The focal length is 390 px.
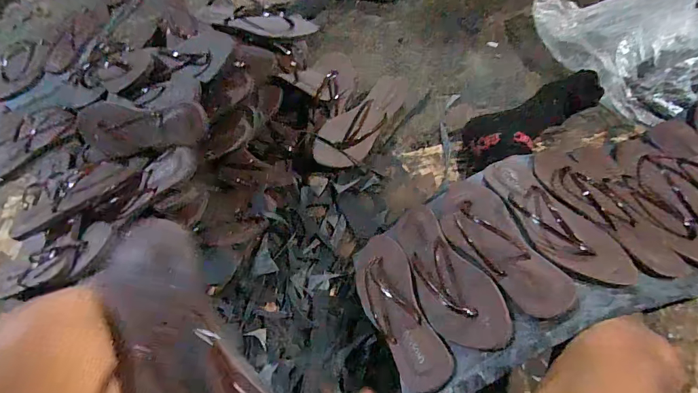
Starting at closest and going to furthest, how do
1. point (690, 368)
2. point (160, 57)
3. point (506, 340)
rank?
point (690, 368) < point (506, 340) < point (160, 57)

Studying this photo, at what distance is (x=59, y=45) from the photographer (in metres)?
0.949

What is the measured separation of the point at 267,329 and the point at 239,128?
0.351 meters

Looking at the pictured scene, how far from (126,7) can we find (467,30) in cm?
85.2

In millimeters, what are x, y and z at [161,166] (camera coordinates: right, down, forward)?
(-319, -50, 661)

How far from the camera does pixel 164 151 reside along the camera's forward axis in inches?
26.10

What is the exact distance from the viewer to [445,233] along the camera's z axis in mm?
583

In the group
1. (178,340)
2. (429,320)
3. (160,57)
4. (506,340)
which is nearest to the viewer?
(506,340)

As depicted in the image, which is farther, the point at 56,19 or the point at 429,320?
the point at 56,19

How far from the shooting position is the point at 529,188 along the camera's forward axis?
582mm

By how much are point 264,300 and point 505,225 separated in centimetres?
40.6

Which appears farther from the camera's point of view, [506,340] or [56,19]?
[56,19]

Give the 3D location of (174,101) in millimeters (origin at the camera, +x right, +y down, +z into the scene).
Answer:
(-300, -163, 667)

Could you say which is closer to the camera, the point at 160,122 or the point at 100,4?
the point at 160,122

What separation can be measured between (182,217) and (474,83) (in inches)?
25.13

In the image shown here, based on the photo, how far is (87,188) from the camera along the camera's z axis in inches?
25.69

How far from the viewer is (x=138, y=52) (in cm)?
74.5

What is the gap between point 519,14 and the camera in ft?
2.908

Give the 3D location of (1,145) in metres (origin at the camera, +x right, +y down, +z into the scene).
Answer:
(-0.756, -0.110, 0.844)

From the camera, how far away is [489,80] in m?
0.819

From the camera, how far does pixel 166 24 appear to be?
75.6 centimetres

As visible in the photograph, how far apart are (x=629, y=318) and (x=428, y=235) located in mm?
269

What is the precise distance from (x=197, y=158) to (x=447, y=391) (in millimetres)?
525
